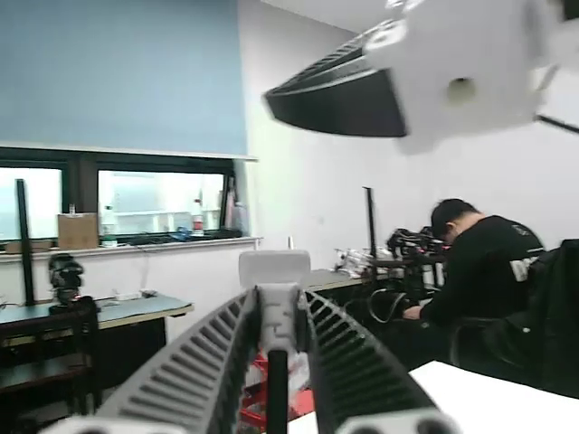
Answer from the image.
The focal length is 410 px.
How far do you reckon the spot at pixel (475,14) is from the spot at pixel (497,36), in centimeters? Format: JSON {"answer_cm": 0.8}
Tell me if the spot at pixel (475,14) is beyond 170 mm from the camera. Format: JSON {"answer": false}
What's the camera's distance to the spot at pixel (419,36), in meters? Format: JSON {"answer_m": 0.117}
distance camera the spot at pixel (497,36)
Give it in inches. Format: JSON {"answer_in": 4.3}
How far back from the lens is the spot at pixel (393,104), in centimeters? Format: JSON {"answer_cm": 13.4}
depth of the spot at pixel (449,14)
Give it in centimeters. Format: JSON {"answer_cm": 11.2}
